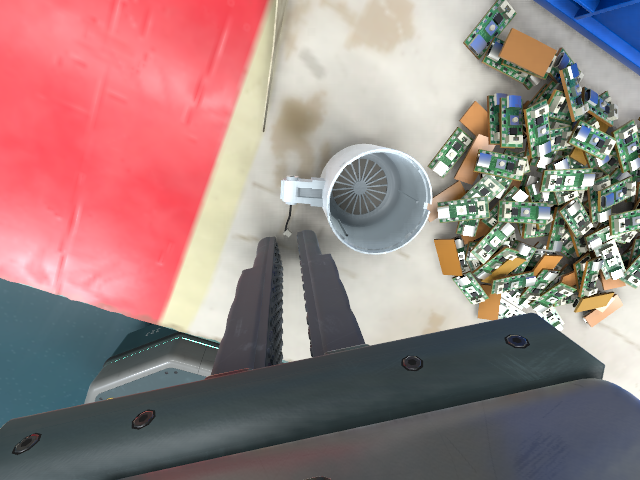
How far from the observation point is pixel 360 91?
0.184 metres

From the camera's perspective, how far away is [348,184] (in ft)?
0.656

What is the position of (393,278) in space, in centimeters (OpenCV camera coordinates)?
(5.3, 2.8, 22.9)

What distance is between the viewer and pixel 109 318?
3.390 ft

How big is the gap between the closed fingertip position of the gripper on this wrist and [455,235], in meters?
0.116

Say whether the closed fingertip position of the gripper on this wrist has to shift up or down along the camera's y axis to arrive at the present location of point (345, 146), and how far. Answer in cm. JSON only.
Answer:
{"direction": "up", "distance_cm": 6.4}

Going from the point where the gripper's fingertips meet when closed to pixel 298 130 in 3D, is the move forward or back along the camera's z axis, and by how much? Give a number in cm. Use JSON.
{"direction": "back", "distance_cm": 1.9}

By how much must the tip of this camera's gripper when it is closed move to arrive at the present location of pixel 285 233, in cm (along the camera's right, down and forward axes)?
(-0.3, -1.1, -0.2)

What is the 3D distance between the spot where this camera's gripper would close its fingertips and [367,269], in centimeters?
5.7

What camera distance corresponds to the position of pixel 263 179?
19.6cm

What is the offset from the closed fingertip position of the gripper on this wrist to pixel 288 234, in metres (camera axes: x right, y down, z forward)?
(-0.001, -0.011, -0.001)

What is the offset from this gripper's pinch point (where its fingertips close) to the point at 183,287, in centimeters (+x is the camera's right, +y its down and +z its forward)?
(-7.2, 2.5, 0.7)

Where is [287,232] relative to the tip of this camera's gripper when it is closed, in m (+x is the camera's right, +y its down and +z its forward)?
(-0.001, -0.012, -0.001)

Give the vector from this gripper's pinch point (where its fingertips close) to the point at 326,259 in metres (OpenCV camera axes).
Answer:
(0.023, 0.002, -0.052)

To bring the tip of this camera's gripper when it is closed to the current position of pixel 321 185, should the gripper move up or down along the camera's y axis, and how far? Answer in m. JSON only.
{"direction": "up", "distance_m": 0.036}

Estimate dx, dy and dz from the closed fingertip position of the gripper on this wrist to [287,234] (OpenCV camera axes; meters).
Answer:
(-0.001, -0.011, -0.001)

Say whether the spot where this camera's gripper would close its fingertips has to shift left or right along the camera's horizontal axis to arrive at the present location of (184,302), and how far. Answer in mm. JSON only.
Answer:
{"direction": "left", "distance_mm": 73}
